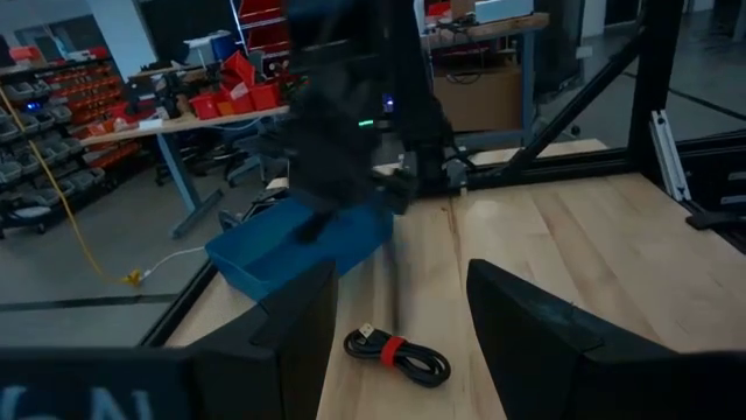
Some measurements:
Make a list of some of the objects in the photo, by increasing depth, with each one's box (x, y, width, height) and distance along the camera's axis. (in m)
coiled black cable: [344, 324, 107, 63]; 0.382 m
wooden workbench: [168, 174, 578, 246]; 0.506 m
blue plastic bin: [205, 197, 188, 104]; 0.633 m
wooden workbench: [421, 13, 128, 36]; 2.102 m
red plastic bin: [249, 83, 32, 28]; 2.251 m
cardboard box: [434, 66, 88, 66]; 2.280 m
red plastic bin: [190, 93, 30, 27]; 2.342 m
wooden workbench: [82, 106, 207, 40]; 2.406 m
grey storage bin: [2, 82, 32, 18]; 3.558 m
grey storage bin: [19, 113, 21, 20]; 3.582 m
grey storage bin: [34, 112, 21, 19]; 3.668 m
grey storage bin: [22, 188, 37, 18]; 3.682 m
grey storage bin: [16, 152, 25, 23]; 3.698 m
grey storage bin: [50, 105, 22, 19]; 3.754 m
grey storage bin: [66, 170, 28, 21]; 3.818 m

